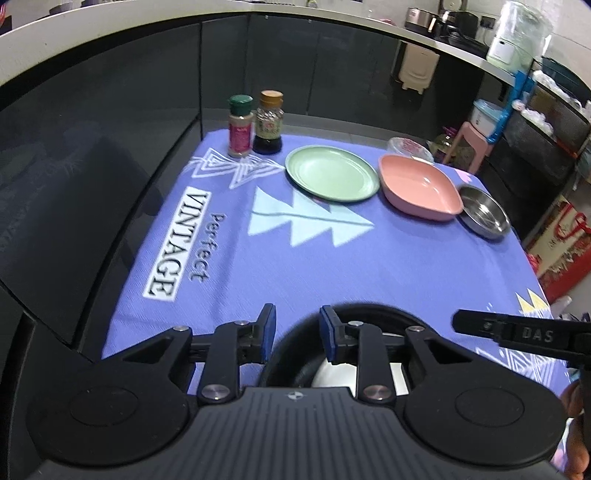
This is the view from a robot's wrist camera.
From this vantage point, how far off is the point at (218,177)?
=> 37.4 cm
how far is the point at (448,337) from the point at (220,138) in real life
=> 45.8 cm
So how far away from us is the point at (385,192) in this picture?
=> 37.5 cm
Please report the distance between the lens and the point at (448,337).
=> 25.4 cm
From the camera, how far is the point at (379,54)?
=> 118.6 cm
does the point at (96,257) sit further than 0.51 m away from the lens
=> no
